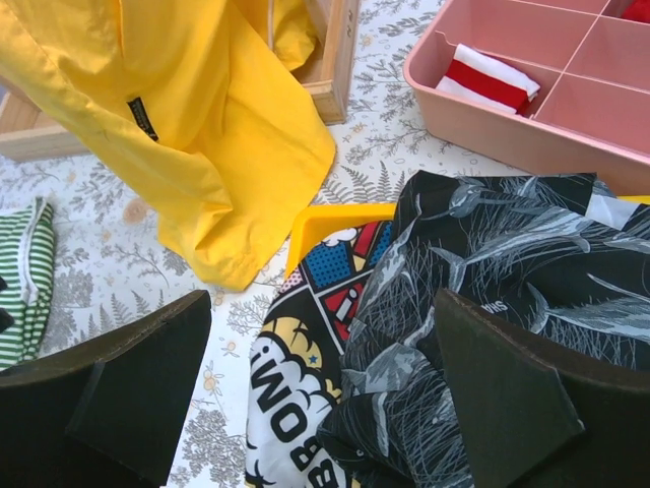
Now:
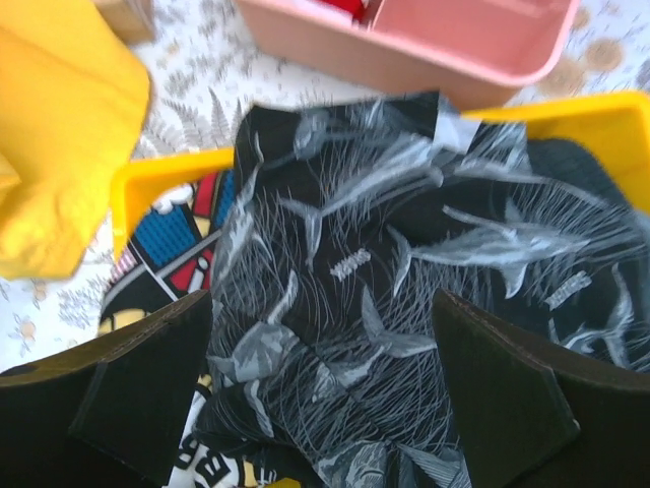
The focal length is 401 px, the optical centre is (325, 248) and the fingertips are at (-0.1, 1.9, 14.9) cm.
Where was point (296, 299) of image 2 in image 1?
[431, 330]
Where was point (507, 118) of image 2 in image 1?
out of view
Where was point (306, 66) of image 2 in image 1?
[467, 149]
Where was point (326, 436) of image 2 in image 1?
[440, 460]
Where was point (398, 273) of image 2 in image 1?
[533, 327]
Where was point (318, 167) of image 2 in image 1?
[468, 224]
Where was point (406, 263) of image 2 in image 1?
[543, 320]
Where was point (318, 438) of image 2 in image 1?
[432, 461]
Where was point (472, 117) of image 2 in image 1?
[630, 200]
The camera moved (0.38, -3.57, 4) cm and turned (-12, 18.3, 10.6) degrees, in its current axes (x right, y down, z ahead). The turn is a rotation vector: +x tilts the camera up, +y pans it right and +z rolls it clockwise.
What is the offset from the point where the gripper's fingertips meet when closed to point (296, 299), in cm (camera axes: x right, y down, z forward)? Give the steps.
Same point in image 1: (431, 330)
Lens distortion: small
Without the rotation = (431, 330) rotated by (12, -18.3, -10.6) degrees = (305, 235)
Disparity in y = 235 − 299 = -64 px
Pixels from centre = 235 − 248 = -13 px
Depth = (focal length × move down − pixels from centre × move ahead) ÷ disparity = (401 × (-3.57) − (-13) × 4) ÷ (-64) = (-1431.57 − (-52)) ÷ (-64) = -1379.57 ÷ (-64) = 21.6 cm
Right of the camera = (x − centre x) × depth ÷ focal length = (296 − 325) × 21.6 ÷ 401 = -1.6 cm
Down from the camera = (y − centre y) × depth ÷ focal length = (299 − 248) × 21.6 ÷ 401 = 2.7 cm
Offset = (right, down, depth) − fingertips = (-1.6, 2.7, 21.6) − (-0.1, 1.9, 14.9) = (-1.5, 0.8, 6.7) cm
If I closed now, would that point be between the fingertips? no
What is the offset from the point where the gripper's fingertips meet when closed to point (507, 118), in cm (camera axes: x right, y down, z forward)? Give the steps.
Same point in image 1: out of view, so can't triangulate
Depth ≈ 26.2 cm
Right of the camera ≈ 12.0 cm
Down from the camera ≈ -8.6 cm
Offset = (right, down, depth) − fingertips = (12.0, -8.6, 26.2) − (-0.1, 1.9, 14.9) = (12.1, -10.5, 11.3) cm
If I closed now, would that point be between the fingertips? no
